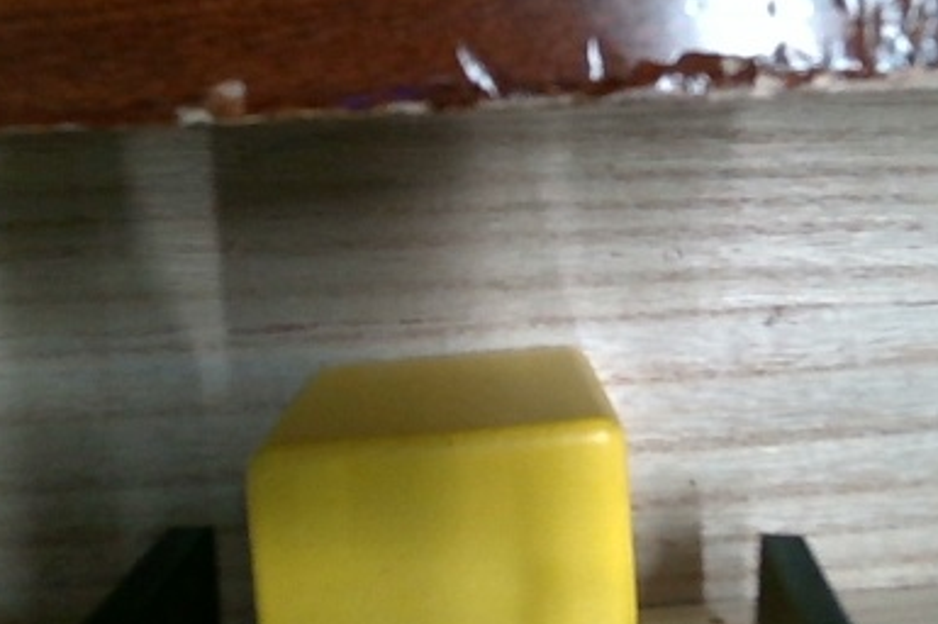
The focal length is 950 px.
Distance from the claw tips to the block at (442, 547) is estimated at 4.7 cm.
